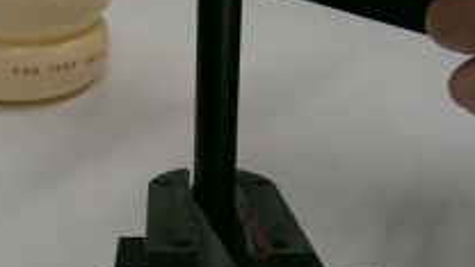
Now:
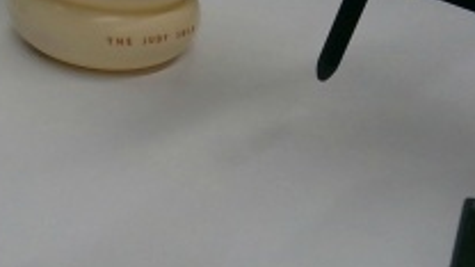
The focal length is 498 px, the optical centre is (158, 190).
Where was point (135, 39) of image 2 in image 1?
[42, 69]
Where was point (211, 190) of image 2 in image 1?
[125, 212]
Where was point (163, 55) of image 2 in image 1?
[73, 83]
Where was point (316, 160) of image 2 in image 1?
hidden
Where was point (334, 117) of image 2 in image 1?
[247, 130]
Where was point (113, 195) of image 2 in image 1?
[24, 225]
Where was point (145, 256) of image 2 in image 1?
out of view
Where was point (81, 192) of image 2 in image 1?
out of view
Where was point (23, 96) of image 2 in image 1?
out of view
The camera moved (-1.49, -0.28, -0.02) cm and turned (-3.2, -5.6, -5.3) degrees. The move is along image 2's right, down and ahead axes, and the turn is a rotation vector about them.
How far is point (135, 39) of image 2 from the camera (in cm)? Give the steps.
Same point in image 1: (42, 69)
Lens distortion: small
Corrected for the turn = (42, 69) rotated by (3.2, 5.6, 5.3) degrees = (104, 33)
Disparity in x = 104 - 135 = -31 px
Pixels from centre = 104 - 158 = -54 px
Depth = (focal length * move right - pixels from centre * move ahead) / disparity = (498 * (-1.49) - (-54) * (-0.02)) / (-31) = (-742.02 - 1.08) / (-31) = -743.1 / (-31) = 24.0 cm
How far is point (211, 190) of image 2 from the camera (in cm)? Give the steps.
Same point in image 1: (125, 212)
Lens distortion: small
Corrected for the turn = (125, 212) rotated by (3.2, 5.6, 5.3) degrees = (173, 183)
Disparity in x = 173 - 211 = -38 px
Pixels from centre = 173 - 158 = 15 px
Depth = (focal length * move right - pixels from centre * move ahead) / disparity = (498 * (-1.49) - 15 * (-0.02)) / (-38) = (-742.02 - (-0.3)) / (-38) = -741.72 / (-38) = 19.5 cm
